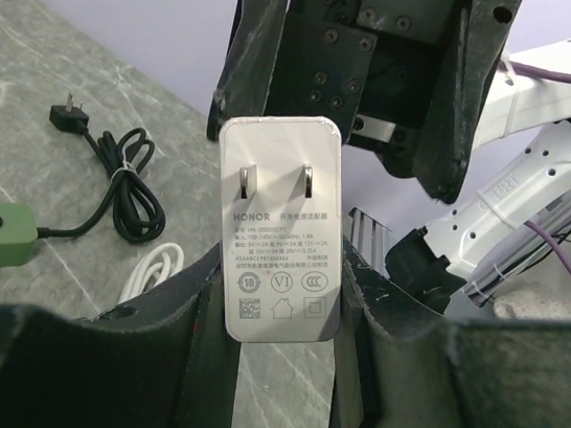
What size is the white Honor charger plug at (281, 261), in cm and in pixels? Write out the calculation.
Actual size ≈ 5.3 cm
Endpoints: (281, 117), (281, 342)
Apparent size = 342 − 117 = 225 px
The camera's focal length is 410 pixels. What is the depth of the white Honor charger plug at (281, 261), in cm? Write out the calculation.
Distance from the camera = focal length × actual size ÷ apparent size = 410 × 5.3 ÷ 225 = 9.7 cm
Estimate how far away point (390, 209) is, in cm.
80.6
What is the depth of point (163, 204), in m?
0.50
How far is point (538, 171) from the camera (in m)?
0.42
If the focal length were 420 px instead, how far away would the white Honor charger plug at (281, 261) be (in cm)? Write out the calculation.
Distance from the camera = focal length × actual size ÷ apparent size = 420 × 5.3 ÷ 225 = 9.9 cm
